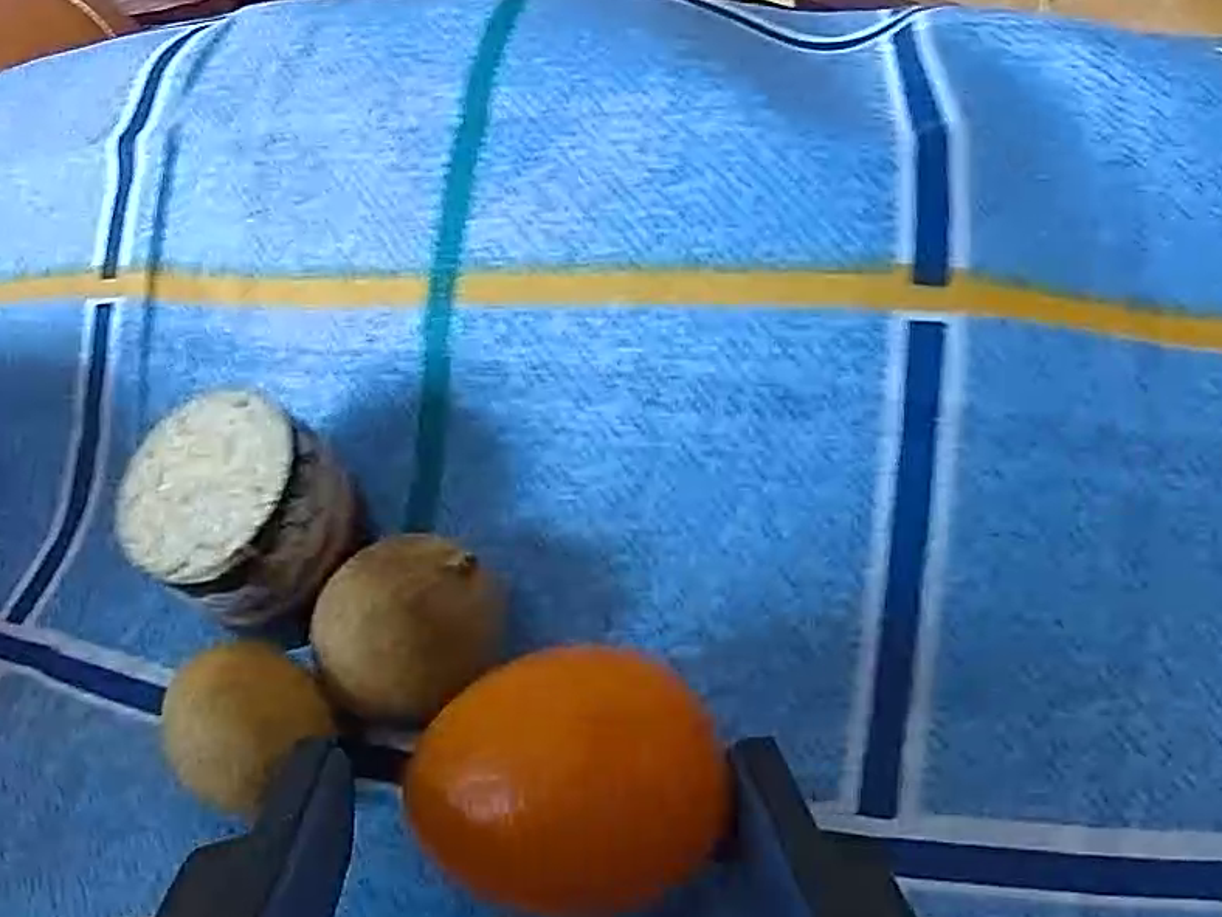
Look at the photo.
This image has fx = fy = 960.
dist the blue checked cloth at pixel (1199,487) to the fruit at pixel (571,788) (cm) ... 10
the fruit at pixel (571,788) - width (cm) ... 4
